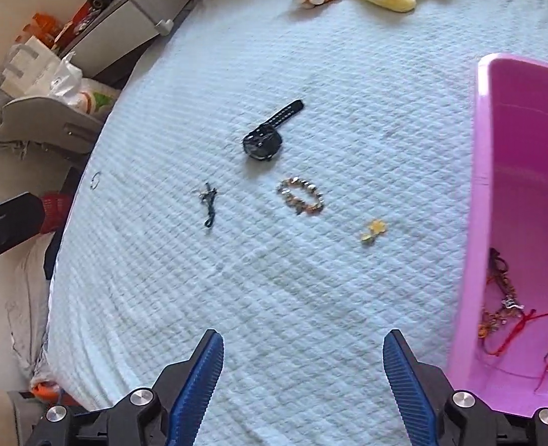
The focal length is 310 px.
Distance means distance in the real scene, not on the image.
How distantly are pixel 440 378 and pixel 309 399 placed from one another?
33.3 cm

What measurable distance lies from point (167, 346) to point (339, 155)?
426 millimetres

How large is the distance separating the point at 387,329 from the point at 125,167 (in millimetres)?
712

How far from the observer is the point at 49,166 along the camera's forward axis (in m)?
1.38

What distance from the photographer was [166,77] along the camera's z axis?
828 millimetres

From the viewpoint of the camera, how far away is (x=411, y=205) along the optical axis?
0.39 metres

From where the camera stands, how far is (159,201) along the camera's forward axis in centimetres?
62.0

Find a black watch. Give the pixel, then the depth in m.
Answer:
(262, 142), 0.497 m

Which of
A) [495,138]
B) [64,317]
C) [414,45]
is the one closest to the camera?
[495,138]

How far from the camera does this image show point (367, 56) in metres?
0.53

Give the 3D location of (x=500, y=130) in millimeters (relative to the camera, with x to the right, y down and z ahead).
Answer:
(275, -128, 298)

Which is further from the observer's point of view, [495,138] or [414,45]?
[414,45]

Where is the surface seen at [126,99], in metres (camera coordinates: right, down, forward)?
(-0.494, -0.425, 0.894)

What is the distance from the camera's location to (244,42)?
2.359 ft

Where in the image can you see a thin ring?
(94, 180)

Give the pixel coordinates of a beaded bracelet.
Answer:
(300,194)

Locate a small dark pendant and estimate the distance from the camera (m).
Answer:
(209,204), 0.550 m

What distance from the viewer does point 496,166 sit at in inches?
13.85

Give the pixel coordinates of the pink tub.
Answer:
(472, 235)

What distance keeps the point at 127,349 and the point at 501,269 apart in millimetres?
644

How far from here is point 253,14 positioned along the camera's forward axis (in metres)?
0.78

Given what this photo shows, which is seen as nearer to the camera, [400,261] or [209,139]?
[400,261]
